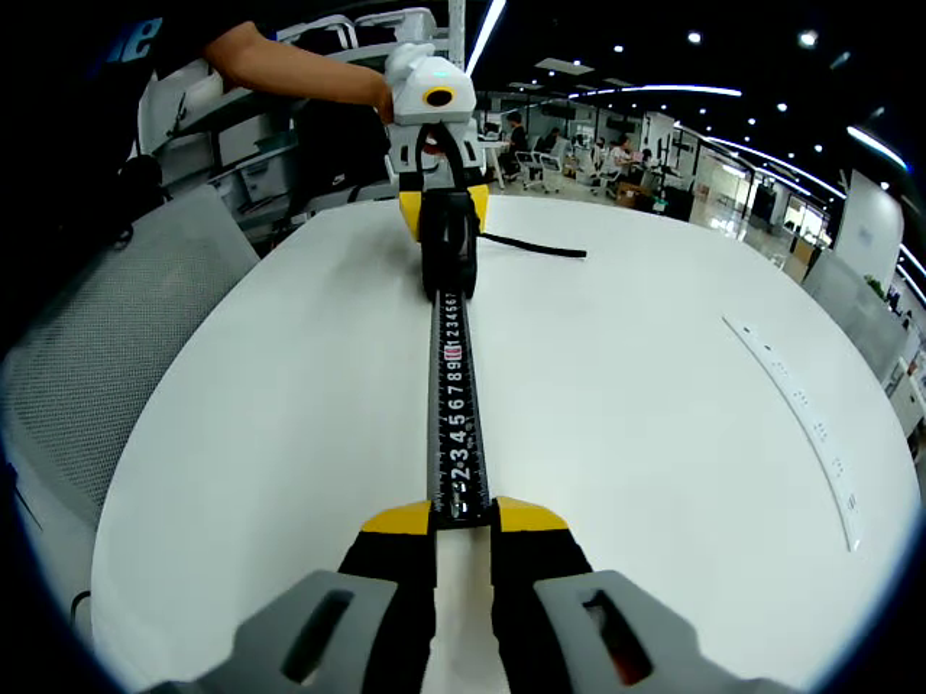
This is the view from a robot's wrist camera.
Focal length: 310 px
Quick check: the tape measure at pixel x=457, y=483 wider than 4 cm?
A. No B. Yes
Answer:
A. No
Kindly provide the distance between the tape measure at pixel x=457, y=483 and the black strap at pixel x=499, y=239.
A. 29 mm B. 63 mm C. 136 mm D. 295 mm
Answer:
D. 295 mm
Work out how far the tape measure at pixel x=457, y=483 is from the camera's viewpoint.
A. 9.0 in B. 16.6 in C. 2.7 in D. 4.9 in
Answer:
D. 4.9 in
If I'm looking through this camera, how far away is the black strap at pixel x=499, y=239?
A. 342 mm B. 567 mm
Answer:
A. 342 mm
